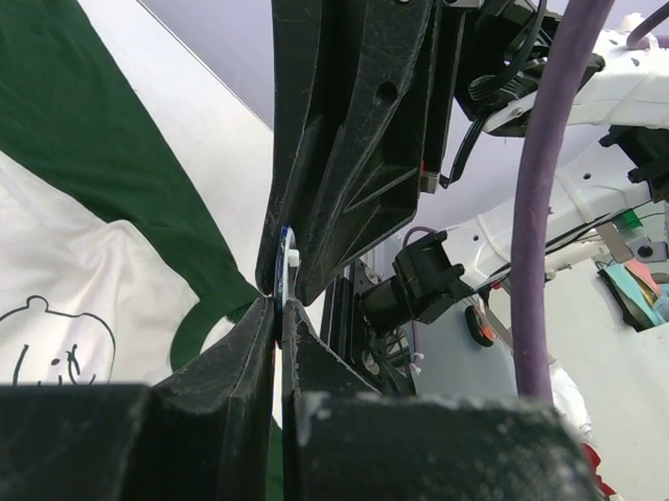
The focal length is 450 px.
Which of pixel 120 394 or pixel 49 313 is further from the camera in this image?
pixel 49 313

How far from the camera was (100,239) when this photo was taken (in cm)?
34.6

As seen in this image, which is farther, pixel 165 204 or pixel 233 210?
pixel 233 210

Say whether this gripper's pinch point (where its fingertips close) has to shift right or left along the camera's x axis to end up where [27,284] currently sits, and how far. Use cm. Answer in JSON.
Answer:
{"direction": "left", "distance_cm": 18.7}

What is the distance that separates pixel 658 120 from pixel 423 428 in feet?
1.41

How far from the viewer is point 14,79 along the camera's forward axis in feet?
1.18

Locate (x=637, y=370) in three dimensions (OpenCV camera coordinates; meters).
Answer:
(1.473, 0.585, 2.311)

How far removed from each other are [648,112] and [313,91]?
12.19 inches

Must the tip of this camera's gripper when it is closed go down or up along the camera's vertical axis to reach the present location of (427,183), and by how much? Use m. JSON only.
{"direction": "up", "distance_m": 0.049}

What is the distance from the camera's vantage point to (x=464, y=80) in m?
0.28

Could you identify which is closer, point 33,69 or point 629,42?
point 629,42

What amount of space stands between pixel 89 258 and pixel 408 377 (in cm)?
43.6

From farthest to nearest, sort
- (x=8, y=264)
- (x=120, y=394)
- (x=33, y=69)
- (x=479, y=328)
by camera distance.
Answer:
(x=479, y=328)
(x=33, y=69)
(x=8, y=264)
(x=120, y=394)

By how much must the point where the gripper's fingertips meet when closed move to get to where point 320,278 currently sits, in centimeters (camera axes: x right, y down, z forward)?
(1.2, -0.8, 1.9)

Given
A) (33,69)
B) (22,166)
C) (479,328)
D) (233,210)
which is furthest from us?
(479,328)

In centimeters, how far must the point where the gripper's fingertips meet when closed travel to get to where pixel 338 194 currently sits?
4.5

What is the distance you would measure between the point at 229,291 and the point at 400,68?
12.26 inches

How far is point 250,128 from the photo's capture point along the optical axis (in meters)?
0.65

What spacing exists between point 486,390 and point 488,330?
15.8cm

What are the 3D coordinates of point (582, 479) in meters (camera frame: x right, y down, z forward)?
(0.016, 0.015, 0.031)

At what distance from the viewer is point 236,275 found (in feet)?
1.48

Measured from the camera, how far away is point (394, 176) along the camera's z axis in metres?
0.19

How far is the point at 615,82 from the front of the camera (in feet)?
1.04

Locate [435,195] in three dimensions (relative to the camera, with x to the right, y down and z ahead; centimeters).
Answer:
(18.2, -10.0, 84.2)

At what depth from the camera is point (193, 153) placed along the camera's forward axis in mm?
512

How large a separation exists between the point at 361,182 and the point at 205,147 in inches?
16.00

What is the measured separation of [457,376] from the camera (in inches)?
29.38
